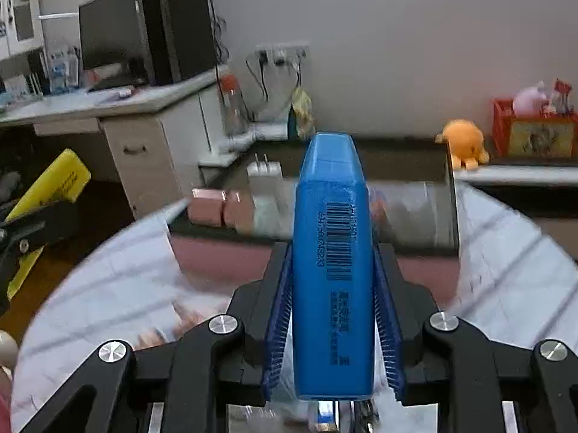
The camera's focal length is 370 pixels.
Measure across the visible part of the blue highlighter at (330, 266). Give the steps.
Physical size ≈ 2.4 cm
Endpoints: (293, 266), (372, 266)
Apparent size = 372 − 293 = 79 px
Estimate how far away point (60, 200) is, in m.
0.142
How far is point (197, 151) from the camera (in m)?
1.329
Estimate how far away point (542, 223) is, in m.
1.059
